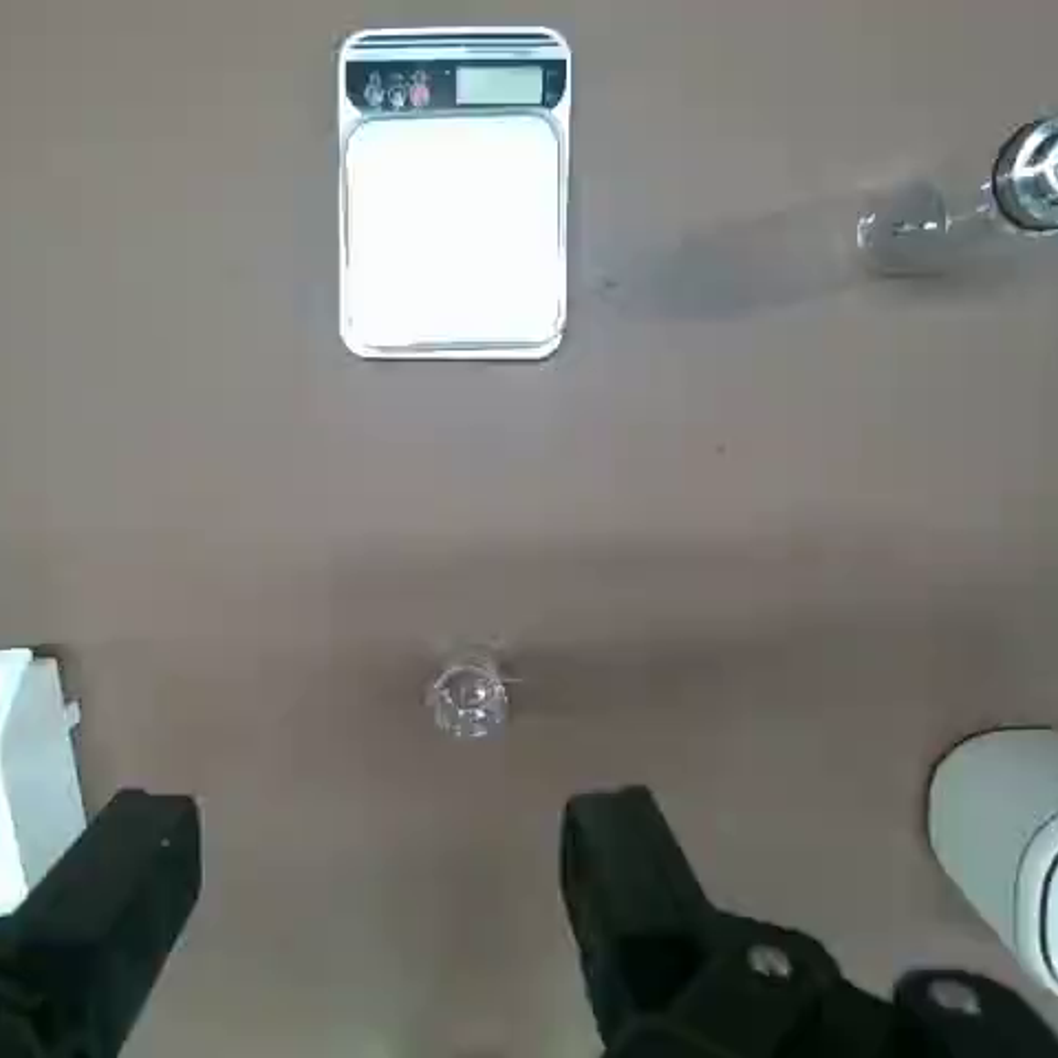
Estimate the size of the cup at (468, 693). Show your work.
Actual size ~ 6.4 cm
Opposite edges: (468, 651), (468, 737)
Apparent size = 737 - 651 = 86 px
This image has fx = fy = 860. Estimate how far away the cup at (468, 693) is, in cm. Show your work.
Distance = focal length * actual size / apparent size = 860 * 6.4 / 86 = 64.0 cm
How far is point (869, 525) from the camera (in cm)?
59.3
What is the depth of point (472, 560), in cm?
61.3
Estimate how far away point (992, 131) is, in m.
0.55
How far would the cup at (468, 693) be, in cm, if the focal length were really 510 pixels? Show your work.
Distance = focal length * actual size / apparent size = 510 * 6.4 / 86 = 38.0 cm
